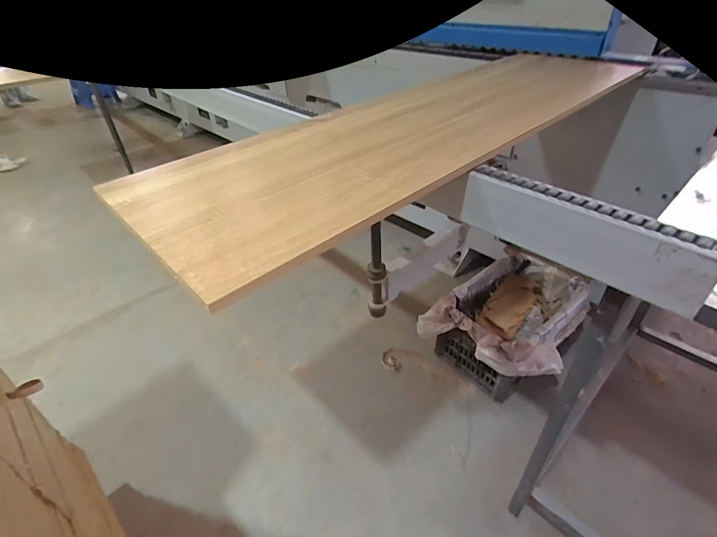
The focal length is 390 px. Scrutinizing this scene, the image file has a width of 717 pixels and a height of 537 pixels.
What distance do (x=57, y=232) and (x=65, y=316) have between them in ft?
2.00

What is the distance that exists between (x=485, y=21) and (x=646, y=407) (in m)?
1.23

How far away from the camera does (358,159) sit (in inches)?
23.73

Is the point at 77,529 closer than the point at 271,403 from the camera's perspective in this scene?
Yes

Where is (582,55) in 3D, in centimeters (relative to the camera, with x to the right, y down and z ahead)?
(58.4, -55.5, 101.2)

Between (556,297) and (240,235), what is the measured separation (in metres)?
1.24

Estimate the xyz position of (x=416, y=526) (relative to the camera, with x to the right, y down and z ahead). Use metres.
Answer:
(0.145, 0.650, 0.978)

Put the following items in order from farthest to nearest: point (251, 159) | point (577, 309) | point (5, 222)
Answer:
point (5, 222)
point (577, 309)
point (251, 159)

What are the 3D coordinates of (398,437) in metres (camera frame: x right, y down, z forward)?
(0.124, 0.523, 1.197)

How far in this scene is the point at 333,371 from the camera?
4.536ft

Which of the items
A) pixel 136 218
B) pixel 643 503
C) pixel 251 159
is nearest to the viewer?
pixel 136 218

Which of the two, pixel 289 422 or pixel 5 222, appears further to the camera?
pixel 5 222

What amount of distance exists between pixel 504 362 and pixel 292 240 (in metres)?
0.91

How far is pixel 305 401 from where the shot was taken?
1.28 metres

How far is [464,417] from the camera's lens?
1.22 metres

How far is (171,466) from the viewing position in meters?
1.11

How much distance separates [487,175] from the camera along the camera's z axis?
1.875 ft

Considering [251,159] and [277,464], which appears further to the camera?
[277,464]

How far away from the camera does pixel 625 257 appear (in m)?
0.47

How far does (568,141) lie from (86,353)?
1702 millimetres

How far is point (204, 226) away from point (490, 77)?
0.81 m

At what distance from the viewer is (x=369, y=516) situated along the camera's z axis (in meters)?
1.01

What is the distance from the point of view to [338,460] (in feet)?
3.72
